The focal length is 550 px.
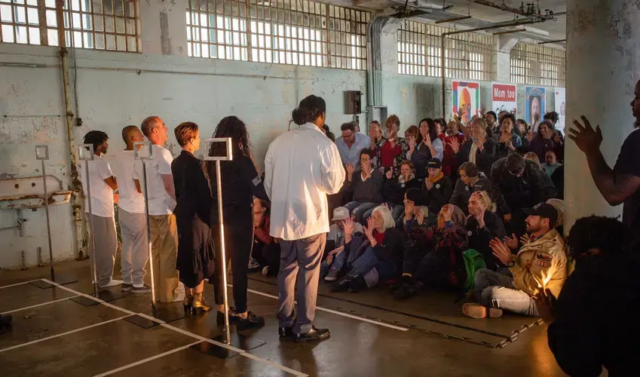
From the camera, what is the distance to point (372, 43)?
35.5 feet

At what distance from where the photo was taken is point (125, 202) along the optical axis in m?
5.47

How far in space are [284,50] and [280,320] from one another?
6297mm

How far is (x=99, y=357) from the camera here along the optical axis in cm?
400

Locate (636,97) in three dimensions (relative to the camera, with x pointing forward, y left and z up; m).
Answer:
(2.70, -1.55, 0.45)

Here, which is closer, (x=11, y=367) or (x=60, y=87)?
(x=11, y=367)

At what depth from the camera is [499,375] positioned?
343 centimetres

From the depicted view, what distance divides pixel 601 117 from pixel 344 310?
2547mm

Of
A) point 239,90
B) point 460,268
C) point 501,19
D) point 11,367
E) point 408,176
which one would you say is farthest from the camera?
point 501,19

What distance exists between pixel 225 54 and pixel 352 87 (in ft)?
9.23

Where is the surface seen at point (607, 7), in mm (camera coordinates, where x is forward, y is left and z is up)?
(3840, -2007, 1264)

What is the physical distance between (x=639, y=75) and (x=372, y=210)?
3.06 m

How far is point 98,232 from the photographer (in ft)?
18.7

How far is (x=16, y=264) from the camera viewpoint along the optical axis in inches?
266

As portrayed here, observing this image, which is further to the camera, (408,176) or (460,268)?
(408,176)

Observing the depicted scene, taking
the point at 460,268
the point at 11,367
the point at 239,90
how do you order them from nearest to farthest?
1. the point at 11,367
2. the point at 460,268
3. the point at 239,90

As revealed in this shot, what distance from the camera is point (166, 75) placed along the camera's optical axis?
7.83 m

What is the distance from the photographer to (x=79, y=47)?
23.3ft

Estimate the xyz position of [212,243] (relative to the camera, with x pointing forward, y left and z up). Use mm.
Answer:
(4590, 892, -462)

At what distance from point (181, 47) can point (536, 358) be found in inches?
251

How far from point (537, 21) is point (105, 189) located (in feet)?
30.8

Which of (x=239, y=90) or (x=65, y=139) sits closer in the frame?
(x=65, y=139)

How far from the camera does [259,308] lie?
4.96 meters
